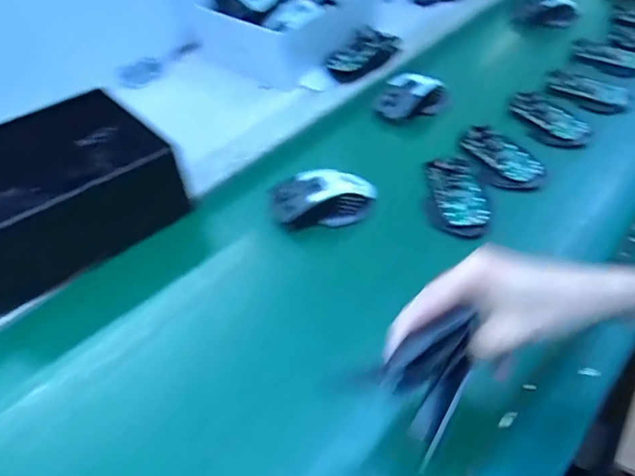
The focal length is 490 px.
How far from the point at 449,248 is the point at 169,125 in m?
0.432

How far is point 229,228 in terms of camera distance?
1.783 ft

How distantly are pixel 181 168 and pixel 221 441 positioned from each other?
0.282 m

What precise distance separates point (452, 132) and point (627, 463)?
40.9cm

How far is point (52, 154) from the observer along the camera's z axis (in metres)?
0.612

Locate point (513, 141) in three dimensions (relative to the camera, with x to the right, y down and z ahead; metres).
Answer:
(0.244, -0.120, 0.601)

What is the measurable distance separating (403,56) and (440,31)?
0.146 m

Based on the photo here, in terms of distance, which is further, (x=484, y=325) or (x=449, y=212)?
(x=449, y=212)

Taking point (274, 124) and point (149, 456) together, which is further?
point (274, 124)

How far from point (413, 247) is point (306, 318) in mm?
138

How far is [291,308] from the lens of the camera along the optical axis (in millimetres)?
493

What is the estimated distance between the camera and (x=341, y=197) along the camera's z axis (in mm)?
531

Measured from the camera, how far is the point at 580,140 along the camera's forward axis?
1.979 feet

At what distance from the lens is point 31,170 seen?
0.603 m

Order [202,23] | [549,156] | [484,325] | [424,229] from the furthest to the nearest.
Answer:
[202,23] → [549,156] → [424,229] → [484,325]

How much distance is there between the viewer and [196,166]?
0.633m

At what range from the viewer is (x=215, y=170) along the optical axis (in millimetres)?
625

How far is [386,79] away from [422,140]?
12.0cm

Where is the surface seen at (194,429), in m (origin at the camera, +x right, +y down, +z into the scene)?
(-0.114, 0.179, 0.468)

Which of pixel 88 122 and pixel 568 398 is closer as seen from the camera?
pixel 568 398

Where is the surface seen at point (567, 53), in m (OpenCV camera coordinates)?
(0.393, -0.290, 0.754)

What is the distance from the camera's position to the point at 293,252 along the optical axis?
1.730 feet

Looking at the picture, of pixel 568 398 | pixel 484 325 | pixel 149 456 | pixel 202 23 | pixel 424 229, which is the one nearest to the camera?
pixel 484 325
